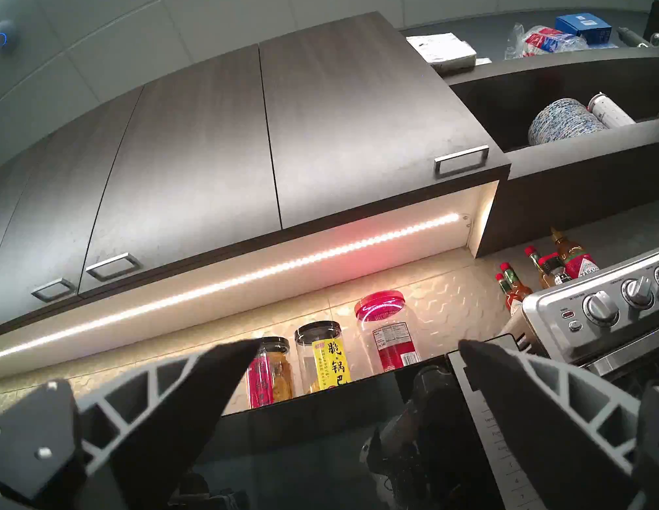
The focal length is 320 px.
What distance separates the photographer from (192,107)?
36.67 inches

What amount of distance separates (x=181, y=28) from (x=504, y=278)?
1.897m

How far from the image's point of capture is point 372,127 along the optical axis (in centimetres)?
70.2

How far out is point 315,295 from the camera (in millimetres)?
880

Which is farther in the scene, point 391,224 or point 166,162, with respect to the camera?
point 166,162

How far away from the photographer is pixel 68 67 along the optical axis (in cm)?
149.9

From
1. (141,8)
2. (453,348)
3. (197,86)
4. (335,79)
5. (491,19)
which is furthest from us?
(491,19)

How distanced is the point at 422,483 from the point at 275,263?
0.522m

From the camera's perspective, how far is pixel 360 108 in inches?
29.50

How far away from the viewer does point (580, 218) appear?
78.3 cm

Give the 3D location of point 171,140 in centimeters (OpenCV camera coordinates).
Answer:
(-43.2, -31.0, 85.2)

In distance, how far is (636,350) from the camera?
0.285 m

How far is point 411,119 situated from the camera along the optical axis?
2.267 ft

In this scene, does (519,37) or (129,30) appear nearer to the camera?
(519,37)

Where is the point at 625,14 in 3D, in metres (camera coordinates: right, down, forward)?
(2.055, -1.737, 1.551)

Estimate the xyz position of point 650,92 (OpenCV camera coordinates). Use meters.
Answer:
(1.190, -0.623, 0.871)

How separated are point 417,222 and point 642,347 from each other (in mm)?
476

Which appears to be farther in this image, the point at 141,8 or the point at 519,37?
the point at 141,8

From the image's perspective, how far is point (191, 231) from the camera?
650mm

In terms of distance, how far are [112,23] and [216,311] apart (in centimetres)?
165.3

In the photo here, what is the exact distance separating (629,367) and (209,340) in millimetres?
903

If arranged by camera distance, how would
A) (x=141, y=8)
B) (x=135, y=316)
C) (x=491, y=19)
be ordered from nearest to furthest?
(x=135, y=316) → (x=141, y=8) → (x=491, y=19)

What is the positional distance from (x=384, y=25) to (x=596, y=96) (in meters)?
0.701
